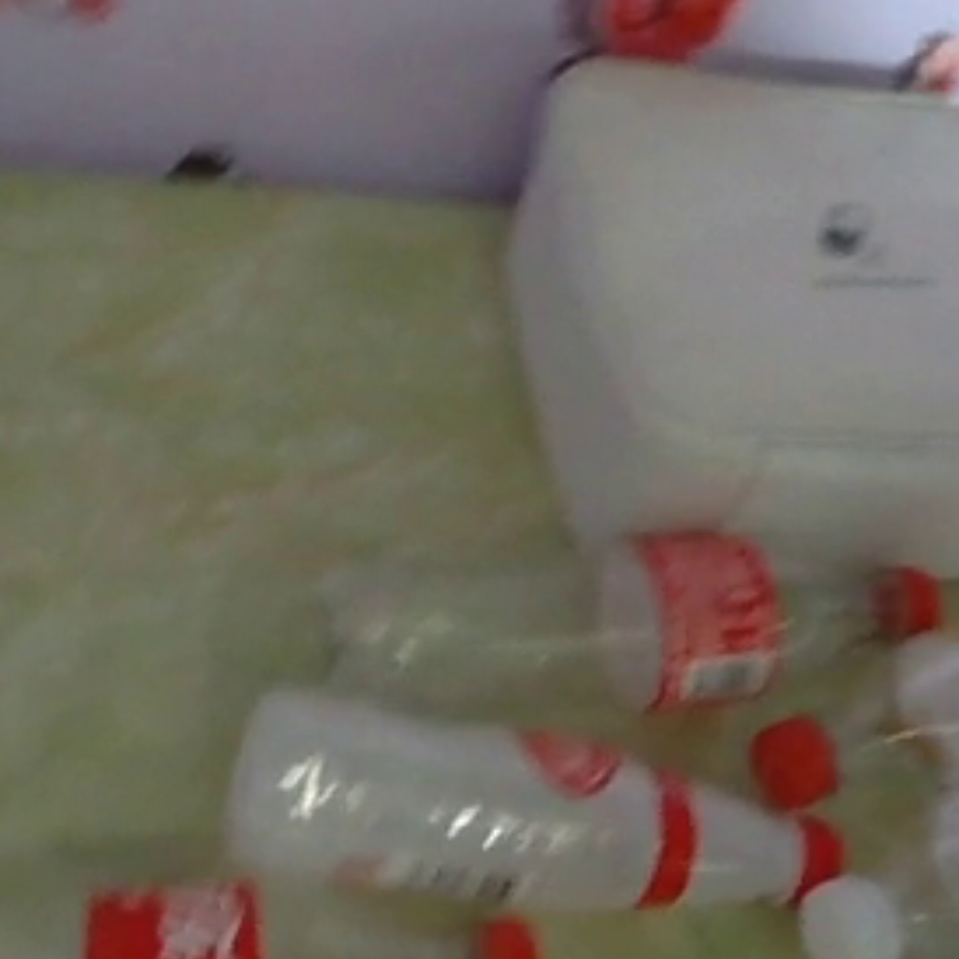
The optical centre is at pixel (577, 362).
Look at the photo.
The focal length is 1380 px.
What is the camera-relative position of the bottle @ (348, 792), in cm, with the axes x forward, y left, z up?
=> (40.9, 6.8, -12.8)
